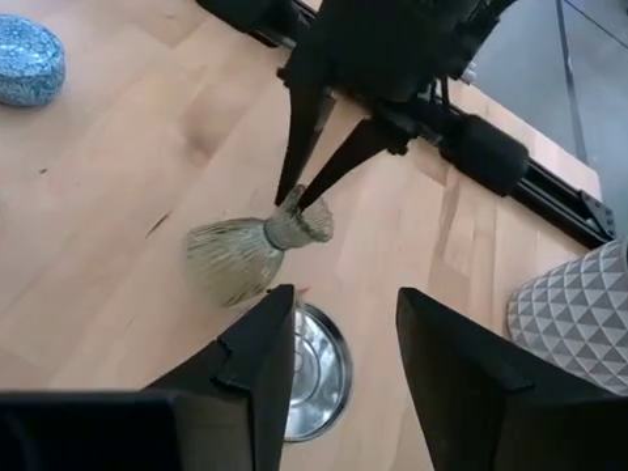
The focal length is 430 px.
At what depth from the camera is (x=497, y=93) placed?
100.03 inches

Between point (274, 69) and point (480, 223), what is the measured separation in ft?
0.96

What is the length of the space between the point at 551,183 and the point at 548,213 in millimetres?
49

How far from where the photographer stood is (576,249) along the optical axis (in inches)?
21.93

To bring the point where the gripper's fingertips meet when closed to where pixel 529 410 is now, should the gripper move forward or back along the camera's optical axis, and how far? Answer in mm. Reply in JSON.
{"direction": "back", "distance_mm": 55}

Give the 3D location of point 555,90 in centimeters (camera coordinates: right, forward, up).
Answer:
(166.4, 293.4, 99.7)

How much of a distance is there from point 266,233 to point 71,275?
0.13 m

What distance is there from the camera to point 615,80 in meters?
3.54

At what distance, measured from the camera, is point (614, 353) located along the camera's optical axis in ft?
1.14

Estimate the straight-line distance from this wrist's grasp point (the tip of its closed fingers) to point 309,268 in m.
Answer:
0.25

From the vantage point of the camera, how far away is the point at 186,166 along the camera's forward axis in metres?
0.36

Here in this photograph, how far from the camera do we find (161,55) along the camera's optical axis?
0.41 m

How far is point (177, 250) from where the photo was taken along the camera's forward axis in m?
0.32

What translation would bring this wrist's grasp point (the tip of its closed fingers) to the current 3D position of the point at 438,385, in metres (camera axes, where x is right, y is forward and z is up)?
(0.014, -0.029, -0.010)

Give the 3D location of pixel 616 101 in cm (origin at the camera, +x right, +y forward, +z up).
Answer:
(236.7, 332.4, 104.9)

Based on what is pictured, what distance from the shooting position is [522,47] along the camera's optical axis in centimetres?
306.5

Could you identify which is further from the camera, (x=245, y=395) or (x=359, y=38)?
(x=359, y=38)

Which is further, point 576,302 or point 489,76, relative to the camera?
point 489,76

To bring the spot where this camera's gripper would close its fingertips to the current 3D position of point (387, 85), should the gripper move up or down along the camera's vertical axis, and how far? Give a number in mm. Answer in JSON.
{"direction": "up", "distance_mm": 91}

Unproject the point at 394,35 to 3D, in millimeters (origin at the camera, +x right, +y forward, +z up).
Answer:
(36, 191, 90)

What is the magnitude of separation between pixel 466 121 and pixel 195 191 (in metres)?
0.22

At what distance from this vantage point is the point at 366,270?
1.277ft

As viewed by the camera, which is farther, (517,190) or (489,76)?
(489,76)

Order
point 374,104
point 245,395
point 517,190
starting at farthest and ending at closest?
1. point 517,190
2. point 374,104
3. point 245,395

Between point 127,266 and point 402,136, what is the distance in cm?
20.5

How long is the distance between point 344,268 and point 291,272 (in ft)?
0.17

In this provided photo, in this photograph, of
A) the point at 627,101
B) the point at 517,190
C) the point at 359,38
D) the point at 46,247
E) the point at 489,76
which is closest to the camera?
the point at 359,38
